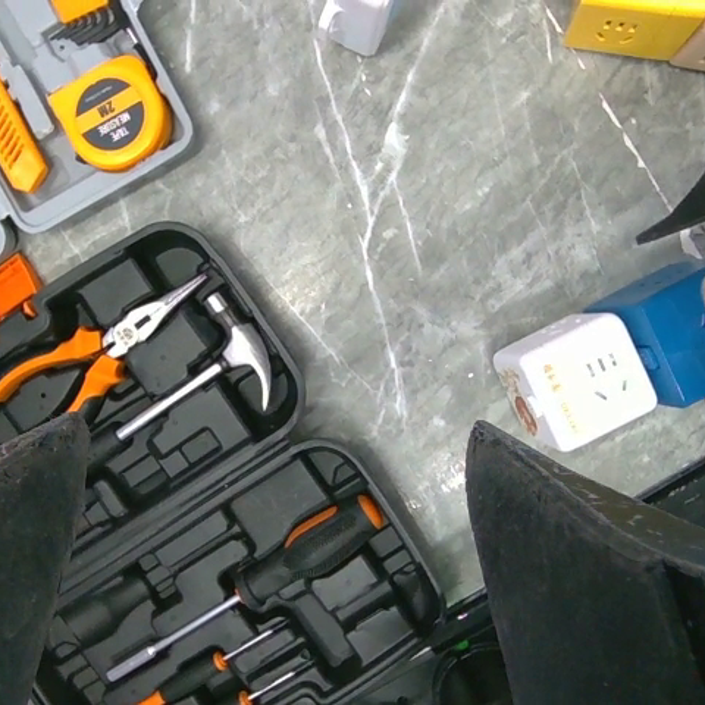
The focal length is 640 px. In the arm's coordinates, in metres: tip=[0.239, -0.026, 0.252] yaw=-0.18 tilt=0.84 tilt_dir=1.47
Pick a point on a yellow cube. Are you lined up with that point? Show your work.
Yellow cube: pixel (660, 33)
Where the gripper would land, going straight down: (324, 365)
Gap right in the image ≈ 0.172 m
Gap up in the image ≈ 0.179 m
Image right, in the arm's axes = (cos(yaw), sin(yaw)) = (cos(-0.18), sin(-0.18)) = (0.984, -0.179)
Image up, in the arm's axes = (-sin(yaw), cos(yaw)) = (0.179, 0.984)
Move = gap right × image right + gap up × image up = 0.172 × (0.984, -0.179) + 0.179 × (0.179, 0.984) = (0.201, 0.145) m
Target = tip + move = (0.239, -0.026) + (0.201, 0.145) = (0.440, 0.119) m
Length of the move = √(0.201² + 0.145²) = 0.248 m
Lined up (within 0.02 m)? 0.248 ≥ 0.02, so no
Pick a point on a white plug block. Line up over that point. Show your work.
White plug block: pixel (570, 370)
Where the gripper would land, going straight down: (324, 365)
Gap right in the image ≈ 0.128 m
Gap up in the image ≈ 0.004 m
Image right, in the arm's axes = (cos(yaw), sin(yaw)) = (cos(-0.18), sin(-0.18)) = (0.984, -0.179)
Image up, in the arm's axes = (-sin(yaw), cos(yaw)) = (0.179, 0.984)
Move = gap right × image right + gap up × image up = 0.128 × (0.984, -0.179) + 0.004 × (0.179, 0.984) = (0.127, -0.019) m
Target = tip + move = (0.239, -0.026) + (0.127, -0.019) = (0.366, -0.045) m
Length of the move = √(0.127² + (-0.019)²) = 0.128 m
Lined up already (within 0.02 m)? 0.128 ≥ 0.02, so no
